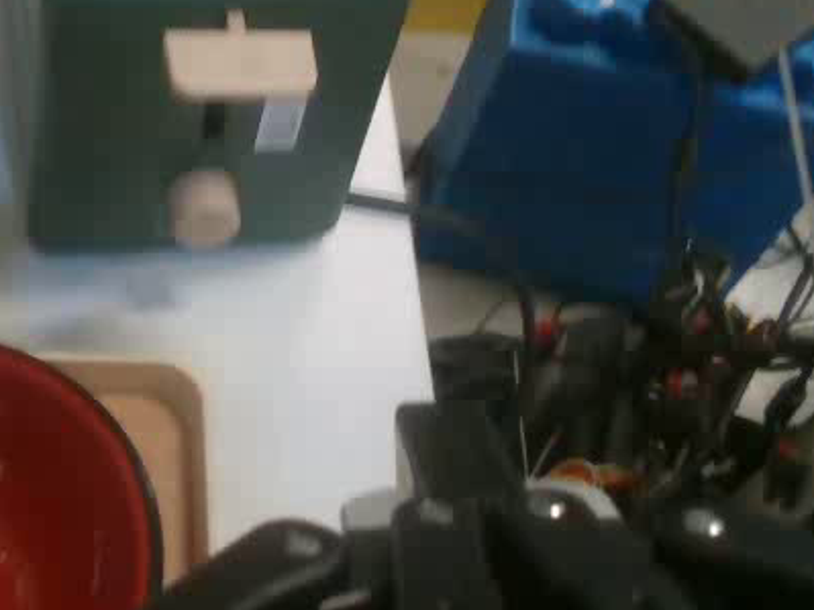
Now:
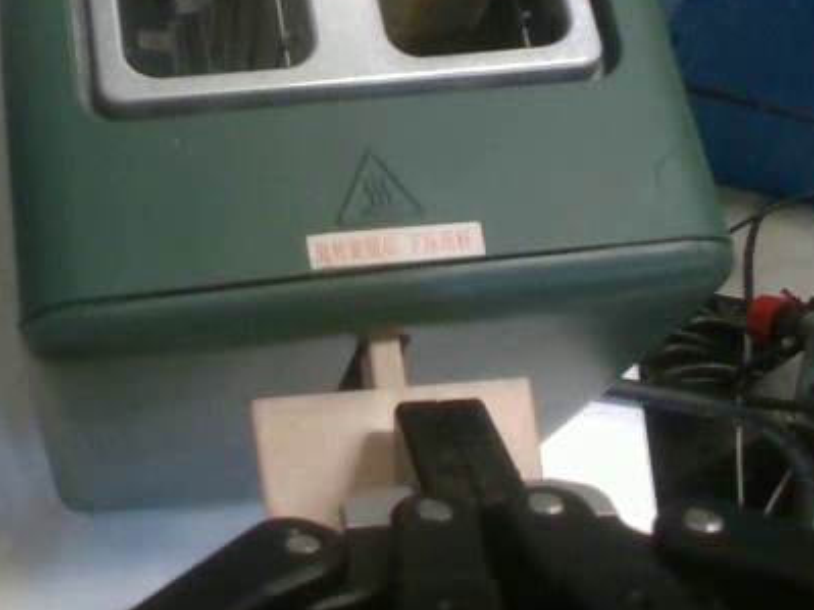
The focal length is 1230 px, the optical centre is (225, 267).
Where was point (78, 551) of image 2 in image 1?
[41, 281]
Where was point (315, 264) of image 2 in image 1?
out of view
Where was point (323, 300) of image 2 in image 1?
out of view
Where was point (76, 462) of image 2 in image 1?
[53, 155]
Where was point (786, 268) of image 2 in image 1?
hidden
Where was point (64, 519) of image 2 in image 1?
[31, 263]
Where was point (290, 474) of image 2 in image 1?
[185, 59]
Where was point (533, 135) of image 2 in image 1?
out of view
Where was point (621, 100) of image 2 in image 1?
out of view
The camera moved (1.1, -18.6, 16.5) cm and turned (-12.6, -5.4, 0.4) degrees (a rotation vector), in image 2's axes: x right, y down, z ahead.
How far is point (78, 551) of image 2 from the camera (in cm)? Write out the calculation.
Match in image 1: (41, 281)
Lens distortion: small
With the camera's turn undone = (41, 281) rotated by (12.6, 5.4, -0.4) degrees = (155, 9)
Disparity in y = 9 - 551 = -542 px
Pixels from centre = 9 - 267 = -258 px
Depth = (focal length × move down - pixels from centre × move ahead) / disparity = (1230 × (-18.6) - (-258) × 16.5) / (-542) = (-22878 - (-4257)) / (-542) = -18621 / (-542) = 34.4 cm
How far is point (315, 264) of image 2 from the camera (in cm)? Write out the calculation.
Match in image 1: out of view, so can't triangulate
Estimated depth ≈ 20.6 cm
